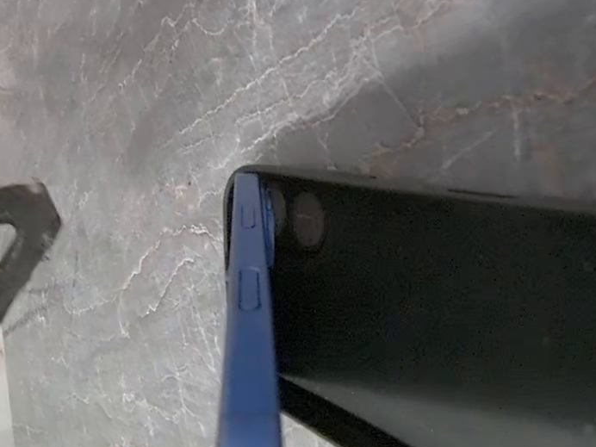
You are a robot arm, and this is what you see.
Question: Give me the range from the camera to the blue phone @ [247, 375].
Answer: 0.086m from the camera.

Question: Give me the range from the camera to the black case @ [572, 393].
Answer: 0.119m from the camera.

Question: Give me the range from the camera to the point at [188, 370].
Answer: 0.259m from the camera.

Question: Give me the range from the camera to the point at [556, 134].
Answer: 0.125m from the camera.

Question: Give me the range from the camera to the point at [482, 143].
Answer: 0.138m from the camera.

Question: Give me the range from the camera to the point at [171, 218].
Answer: 0.258m from the camera.

